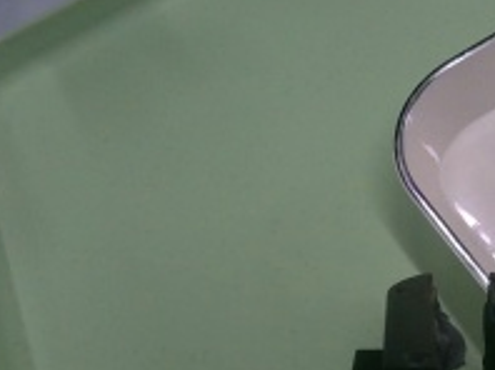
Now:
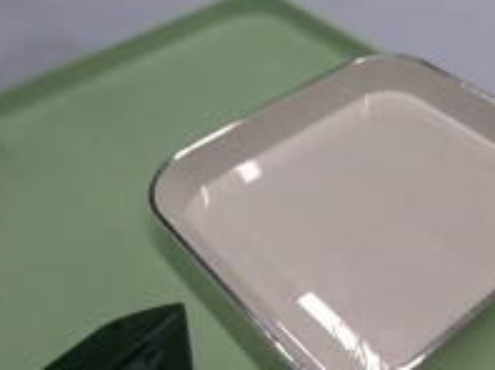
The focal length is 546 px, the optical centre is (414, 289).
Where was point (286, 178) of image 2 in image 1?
out of view
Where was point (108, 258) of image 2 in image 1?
[322, 238]
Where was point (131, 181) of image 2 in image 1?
[348, 104]
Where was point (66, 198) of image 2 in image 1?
[258, 126]
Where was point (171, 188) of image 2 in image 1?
[424, 132]
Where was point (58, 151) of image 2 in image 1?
[245, 46]
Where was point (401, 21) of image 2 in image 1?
out of view
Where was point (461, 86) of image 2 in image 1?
out of view
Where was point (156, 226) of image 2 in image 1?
[390, 188]
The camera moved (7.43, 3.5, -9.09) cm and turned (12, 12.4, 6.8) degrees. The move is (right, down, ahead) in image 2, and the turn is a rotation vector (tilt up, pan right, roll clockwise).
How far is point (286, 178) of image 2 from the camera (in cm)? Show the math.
Match in image 1: out of view, so can't triangulate
Depth by eye ~ 25.7 cm
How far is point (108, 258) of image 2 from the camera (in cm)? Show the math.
Match in image 1: (322, 238)
Lens distortion: small
Corrected for the turn = (322, 238) rotated by (-12, -12.4, -6.8) degrees = (194, 373)
Parallax in y = 373 - 258 = 115 px
Pixels from centre = 373 - 289 = 84 px
Depth = (focal length * move down - pixels from centre * move ahead) / parallax = (546 * 3.5 - 84 * (-9.09)) / 115 = (1911 - (-763.56)) / 115 = 2674.56 / 115 = 23.3 cm
